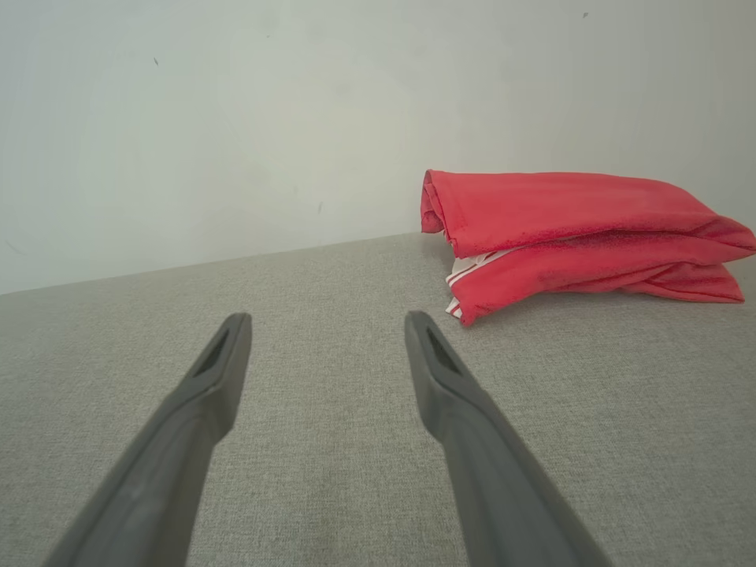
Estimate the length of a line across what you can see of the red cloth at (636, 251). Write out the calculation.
Real span ≈ 19.1 cm
Opposite edges: (454, 248), (754, 253)
Span in pixels = √((754 - 454)² + (253 - 248)²) = 300 px
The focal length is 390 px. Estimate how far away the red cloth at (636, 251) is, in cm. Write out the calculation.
Distance = focal length × real span / span in pixels = 390 × 19.1 / 300 = 24.8 cm
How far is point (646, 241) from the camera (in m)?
0.252
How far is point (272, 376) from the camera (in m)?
0.255
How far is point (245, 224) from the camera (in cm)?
60.8
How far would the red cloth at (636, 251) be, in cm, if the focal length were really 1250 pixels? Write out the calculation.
Distance = focal length × real span / span in pixels = 1250 × 19.1 / 300 = 79.6 cm
